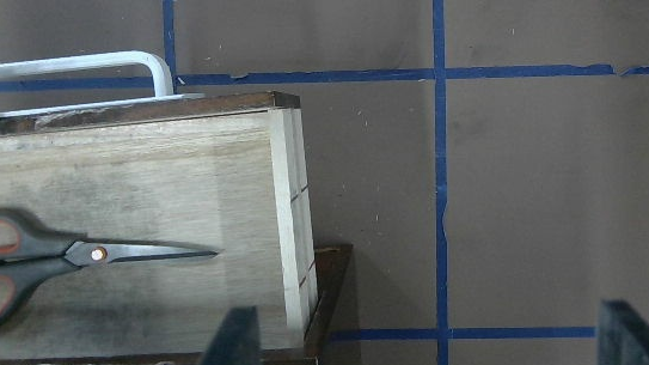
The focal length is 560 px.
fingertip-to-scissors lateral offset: Left by 25.4 centimetres
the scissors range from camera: 38.4 centimetres
